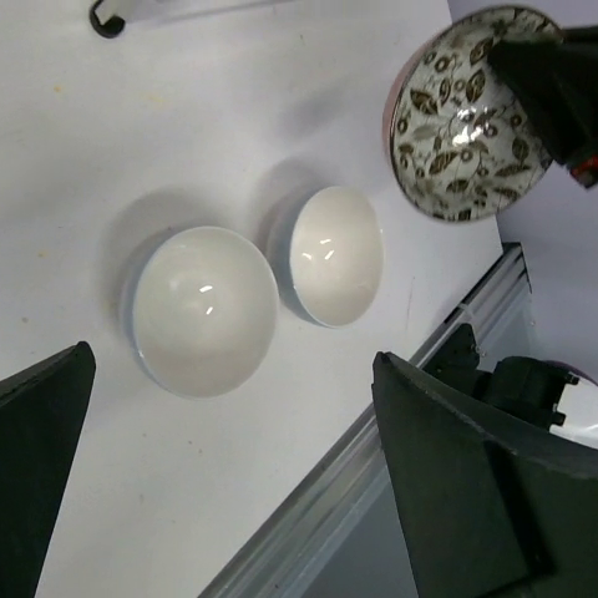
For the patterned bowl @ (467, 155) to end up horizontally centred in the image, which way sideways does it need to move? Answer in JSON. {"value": "left"}
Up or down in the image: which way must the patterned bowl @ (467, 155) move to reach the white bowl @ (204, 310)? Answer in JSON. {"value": "down"}
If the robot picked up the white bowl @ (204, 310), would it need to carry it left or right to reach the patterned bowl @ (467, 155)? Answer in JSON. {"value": "right"}
